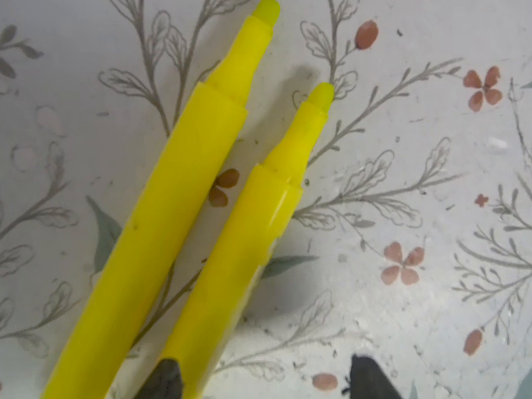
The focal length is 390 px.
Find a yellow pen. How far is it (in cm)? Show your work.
Position in the image: (204, 136)
Edge pixels: (136, 205), (188, 231)
Apparent size = sqrt((188 - 136)^2 + (231 - 205)^2) = 58 px
True size: about 1.4 cm
Depth = focal length * true size / apparent size = 390 * 1.4 / 58 = 9.4 cm
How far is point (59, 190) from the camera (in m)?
0.102
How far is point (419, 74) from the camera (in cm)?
10.6
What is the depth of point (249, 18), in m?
0.098
